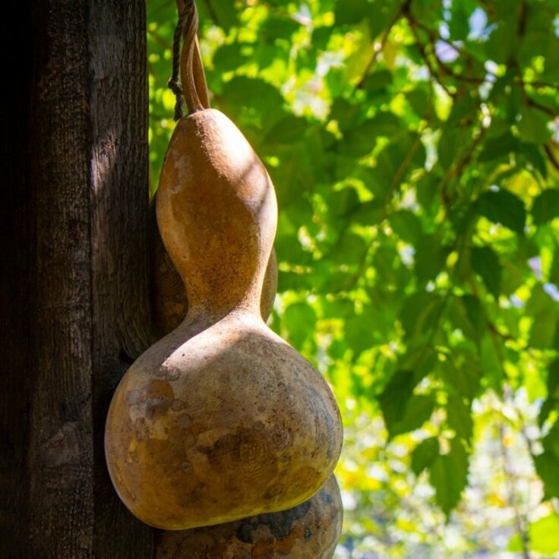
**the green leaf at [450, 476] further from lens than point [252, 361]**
yes

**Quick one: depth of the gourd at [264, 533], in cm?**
about 88.2 cm

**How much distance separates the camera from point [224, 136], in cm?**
about 89.0 cm

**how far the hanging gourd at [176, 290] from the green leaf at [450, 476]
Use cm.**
about 63.1 cm

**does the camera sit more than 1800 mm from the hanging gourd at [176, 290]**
no

